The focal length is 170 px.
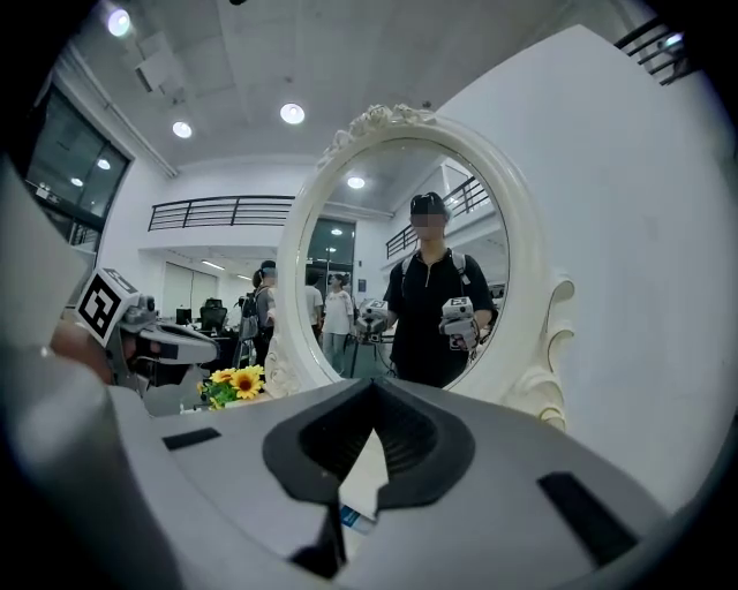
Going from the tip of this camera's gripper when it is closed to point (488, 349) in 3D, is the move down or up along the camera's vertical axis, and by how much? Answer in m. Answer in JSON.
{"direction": "down", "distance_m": 0.027}

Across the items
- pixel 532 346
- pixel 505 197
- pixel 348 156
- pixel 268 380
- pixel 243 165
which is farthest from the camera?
pixel 243 165

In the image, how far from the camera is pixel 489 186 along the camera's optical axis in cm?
22.7

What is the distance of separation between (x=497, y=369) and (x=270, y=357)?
51.1 centimetres

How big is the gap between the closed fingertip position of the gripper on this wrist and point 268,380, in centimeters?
47.0

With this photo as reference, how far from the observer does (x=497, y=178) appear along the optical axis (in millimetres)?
196

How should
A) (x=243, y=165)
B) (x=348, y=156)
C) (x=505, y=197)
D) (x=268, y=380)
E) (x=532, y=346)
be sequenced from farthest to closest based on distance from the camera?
(x=243, y=165), (x=268, y=380), (x=348, y=156), (x=505, y=197), (x=532, y=346)

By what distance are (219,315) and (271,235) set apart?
181.6 cm

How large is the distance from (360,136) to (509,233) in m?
0.387

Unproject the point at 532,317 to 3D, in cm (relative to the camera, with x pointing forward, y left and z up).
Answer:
(17.2, -19.8, -3.0)

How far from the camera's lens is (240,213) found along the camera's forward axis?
2.819m

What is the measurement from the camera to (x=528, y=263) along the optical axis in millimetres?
179

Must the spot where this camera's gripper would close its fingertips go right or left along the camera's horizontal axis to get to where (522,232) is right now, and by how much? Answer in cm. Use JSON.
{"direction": "right", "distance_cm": 20.4}

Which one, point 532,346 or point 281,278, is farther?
point 281,278

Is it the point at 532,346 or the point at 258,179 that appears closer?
the point at 532,346

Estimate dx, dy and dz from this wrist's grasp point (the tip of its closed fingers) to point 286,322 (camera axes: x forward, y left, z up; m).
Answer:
(0.276, 0.197, -0.015)

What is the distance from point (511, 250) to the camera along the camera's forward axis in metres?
0.207

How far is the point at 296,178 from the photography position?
3161mm

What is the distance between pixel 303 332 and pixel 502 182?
479mm

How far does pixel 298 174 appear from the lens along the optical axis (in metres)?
3.155

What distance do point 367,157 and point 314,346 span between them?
0.494 meters

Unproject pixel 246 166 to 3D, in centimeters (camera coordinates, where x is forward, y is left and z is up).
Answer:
(263.9, 261.3, 260.7)

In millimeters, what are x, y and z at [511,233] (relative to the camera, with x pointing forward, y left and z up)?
(203, -196, 85)

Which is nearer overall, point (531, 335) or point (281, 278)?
point (531, 335)

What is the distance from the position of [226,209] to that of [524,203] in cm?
433.9

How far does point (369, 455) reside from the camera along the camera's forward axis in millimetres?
254

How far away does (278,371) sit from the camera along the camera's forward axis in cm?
38.6
